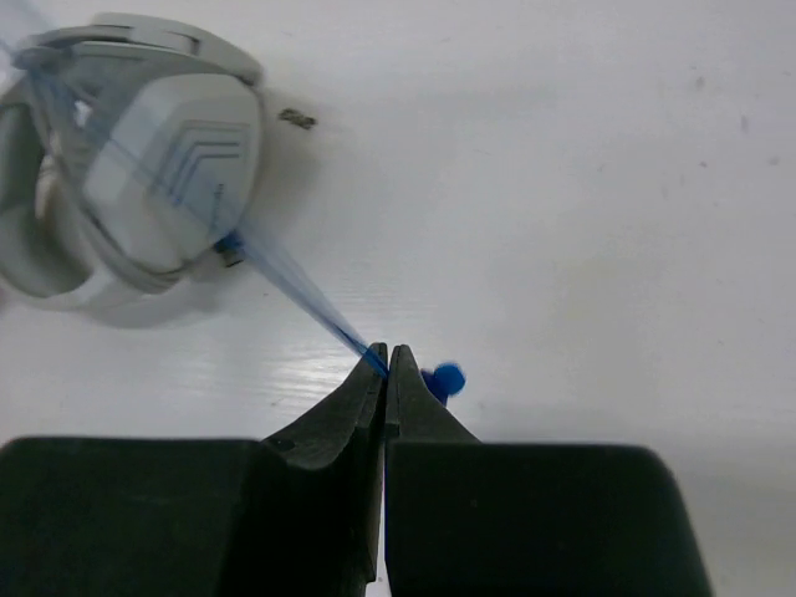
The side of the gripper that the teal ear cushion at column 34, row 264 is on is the left.
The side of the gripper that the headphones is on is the left.
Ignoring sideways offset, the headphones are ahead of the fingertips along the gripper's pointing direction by 13 cm.
